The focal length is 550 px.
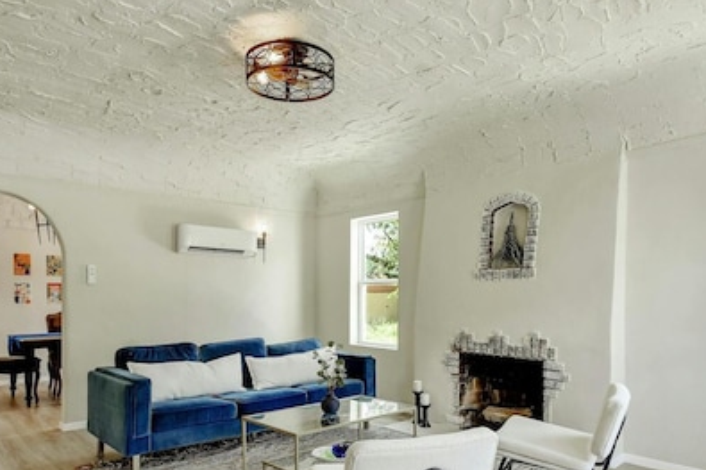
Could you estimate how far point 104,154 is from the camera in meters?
5.06

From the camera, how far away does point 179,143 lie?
5.07 metres

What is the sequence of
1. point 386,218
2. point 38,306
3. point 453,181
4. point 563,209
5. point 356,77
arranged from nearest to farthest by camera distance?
1. point 356,77
2. point 563,209
3. point 453,181
4. point 386,218
5. point 38,306

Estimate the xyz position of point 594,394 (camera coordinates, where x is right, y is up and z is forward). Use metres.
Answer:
(1.79, -1.18, 4.01)

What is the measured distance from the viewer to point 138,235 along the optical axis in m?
5.43

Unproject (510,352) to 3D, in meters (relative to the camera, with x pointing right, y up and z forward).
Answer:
(1.32, -1.00, 4.58)

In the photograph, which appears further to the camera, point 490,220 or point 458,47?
point 490,220

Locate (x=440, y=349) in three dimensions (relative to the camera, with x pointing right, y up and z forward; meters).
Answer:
(0.83, -1.09, 5.15)

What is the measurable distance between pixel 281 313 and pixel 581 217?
3.58 m

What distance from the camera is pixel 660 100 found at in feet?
12.2

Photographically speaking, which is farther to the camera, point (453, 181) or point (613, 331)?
point (453, 181)

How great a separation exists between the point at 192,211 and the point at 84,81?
232cm

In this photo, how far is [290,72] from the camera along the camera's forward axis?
310cm

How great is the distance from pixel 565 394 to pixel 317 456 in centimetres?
221

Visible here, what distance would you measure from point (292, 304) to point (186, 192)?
1800 millimetres

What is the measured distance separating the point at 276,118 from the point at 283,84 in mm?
1138

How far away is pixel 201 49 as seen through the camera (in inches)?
126

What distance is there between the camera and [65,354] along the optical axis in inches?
192

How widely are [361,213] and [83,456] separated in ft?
11.8

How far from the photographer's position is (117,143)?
4943 millimetres

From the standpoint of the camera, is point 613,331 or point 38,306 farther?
point 38,306

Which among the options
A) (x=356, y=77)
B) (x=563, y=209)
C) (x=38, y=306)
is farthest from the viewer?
(x=38, y=306)

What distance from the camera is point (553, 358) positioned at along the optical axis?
4.30 m
